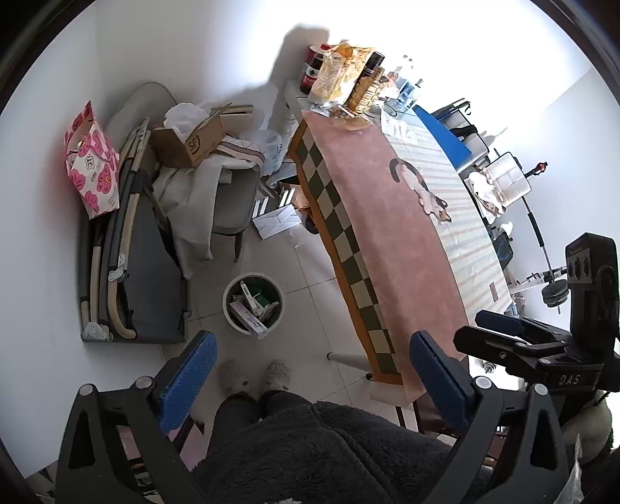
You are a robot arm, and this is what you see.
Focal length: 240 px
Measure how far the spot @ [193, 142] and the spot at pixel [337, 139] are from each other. 45.1 cm
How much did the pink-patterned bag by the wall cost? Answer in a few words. Can't tell from the photo
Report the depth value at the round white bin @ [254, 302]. 89.9 cm
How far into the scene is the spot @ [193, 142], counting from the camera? 60.2 cm
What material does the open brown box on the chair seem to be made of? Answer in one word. Cardboard
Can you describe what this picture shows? A wide-angle view looks down on a room with a long covered table holding jars and bottles, a chair piled with things, a folded dark frame and a bin on a tiled floor, with gripper arms in the foreground.
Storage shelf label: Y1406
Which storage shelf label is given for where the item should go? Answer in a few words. Shelf label Y1406
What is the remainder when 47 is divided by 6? The remainder is 5.
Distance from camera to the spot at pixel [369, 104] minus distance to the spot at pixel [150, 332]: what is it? 18.9 cm
